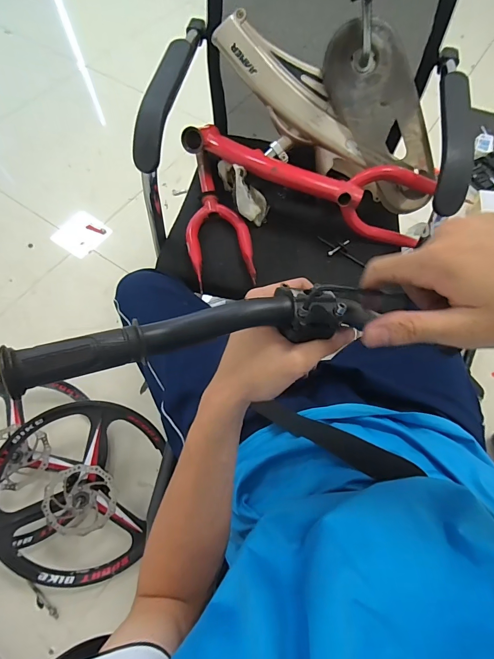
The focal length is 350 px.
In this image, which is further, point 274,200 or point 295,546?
point 274,200

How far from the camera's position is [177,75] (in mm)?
595

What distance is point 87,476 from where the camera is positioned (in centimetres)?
81.6

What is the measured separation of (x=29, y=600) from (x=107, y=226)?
3.689 feet

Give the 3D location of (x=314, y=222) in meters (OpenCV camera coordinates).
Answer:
(0.140, -0.220, 0.717)

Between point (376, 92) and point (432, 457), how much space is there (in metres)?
0.619

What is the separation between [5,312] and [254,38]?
1.079 m

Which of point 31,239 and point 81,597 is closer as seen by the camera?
point 81,597

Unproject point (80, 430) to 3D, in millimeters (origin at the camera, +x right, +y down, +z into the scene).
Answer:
(-489, 296, 1020)

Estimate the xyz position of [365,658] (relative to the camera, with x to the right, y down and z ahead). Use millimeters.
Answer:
(67, 185, 195)

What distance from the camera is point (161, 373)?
1.710 feet

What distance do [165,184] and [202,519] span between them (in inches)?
52.14

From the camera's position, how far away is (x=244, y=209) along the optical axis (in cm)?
66.9

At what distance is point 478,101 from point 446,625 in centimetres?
216.6

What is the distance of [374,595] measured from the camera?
0.776 ft

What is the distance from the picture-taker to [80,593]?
85.6cm

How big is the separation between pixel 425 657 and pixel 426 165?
705 mm

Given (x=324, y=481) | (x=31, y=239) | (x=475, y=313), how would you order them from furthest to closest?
1. (x=31, y=239)
2. (x=324, y=481)
3. (x=475, y=313)

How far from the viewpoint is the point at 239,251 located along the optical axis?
2.226ft

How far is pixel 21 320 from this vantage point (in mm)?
1146

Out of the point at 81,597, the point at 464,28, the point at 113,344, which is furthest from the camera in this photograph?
the point at 464,28

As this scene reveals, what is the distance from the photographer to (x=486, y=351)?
1074mm
